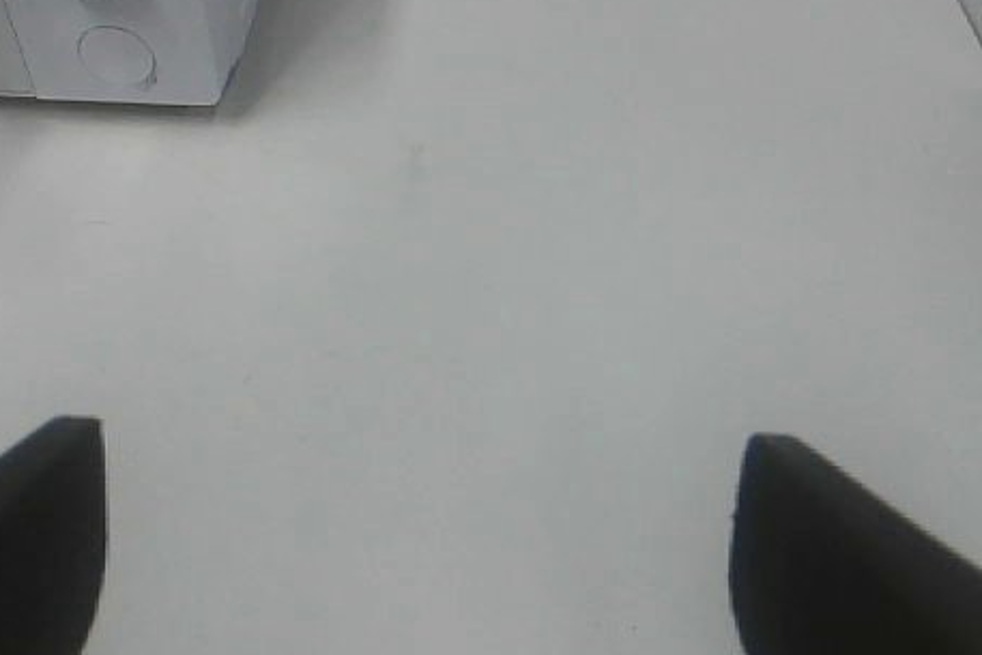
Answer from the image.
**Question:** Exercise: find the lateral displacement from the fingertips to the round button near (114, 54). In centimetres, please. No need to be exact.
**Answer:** 14 to the left

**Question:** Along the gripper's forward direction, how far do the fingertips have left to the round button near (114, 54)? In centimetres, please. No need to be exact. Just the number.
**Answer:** 41

